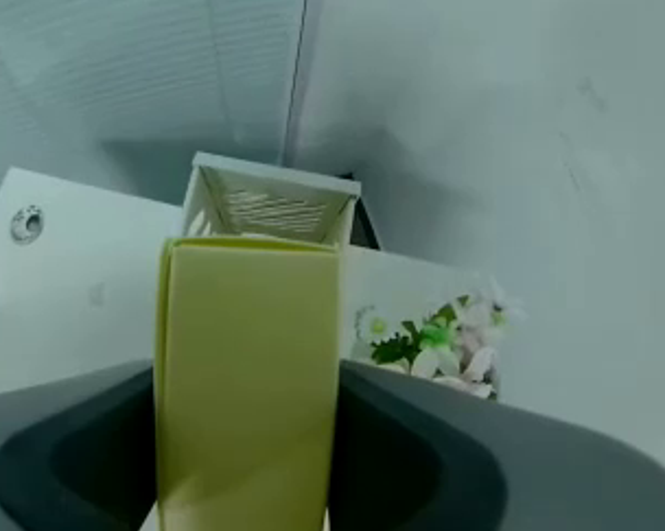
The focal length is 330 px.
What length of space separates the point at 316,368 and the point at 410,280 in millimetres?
406

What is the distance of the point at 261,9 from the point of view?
0.462 metres

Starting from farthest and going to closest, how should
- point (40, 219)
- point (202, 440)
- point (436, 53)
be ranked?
point (436, 53)
point (40, 219)
point (202, 440)

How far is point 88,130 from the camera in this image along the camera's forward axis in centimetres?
55.4

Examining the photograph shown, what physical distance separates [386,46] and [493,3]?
0.902 feet

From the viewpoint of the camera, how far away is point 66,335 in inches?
14.50

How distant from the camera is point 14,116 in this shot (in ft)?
1.363

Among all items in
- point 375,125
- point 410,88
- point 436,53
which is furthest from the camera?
point 375,125

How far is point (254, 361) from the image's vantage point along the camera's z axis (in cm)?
8.4

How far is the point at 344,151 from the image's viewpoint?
43.57 inches

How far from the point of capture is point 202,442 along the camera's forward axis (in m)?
0.083

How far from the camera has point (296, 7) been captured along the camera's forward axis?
1.593 feet

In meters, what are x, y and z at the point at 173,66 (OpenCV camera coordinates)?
(-0.297, -0.380, 0.507)

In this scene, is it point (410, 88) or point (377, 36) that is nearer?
point (377, 36)

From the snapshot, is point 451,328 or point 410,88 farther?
point 410,88

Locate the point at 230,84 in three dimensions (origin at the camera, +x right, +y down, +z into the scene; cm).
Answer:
(-21.3, -39.5, 62.3)

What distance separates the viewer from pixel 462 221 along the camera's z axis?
77.1cm

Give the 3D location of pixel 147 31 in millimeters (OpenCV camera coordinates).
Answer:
(-301, -390, 403)

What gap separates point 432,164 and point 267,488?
31.02 inches

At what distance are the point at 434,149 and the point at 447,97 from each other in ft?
0.474

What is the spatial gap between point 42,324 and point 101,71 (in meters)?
0.459

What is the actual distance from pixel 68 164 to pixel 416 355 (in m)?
0.860
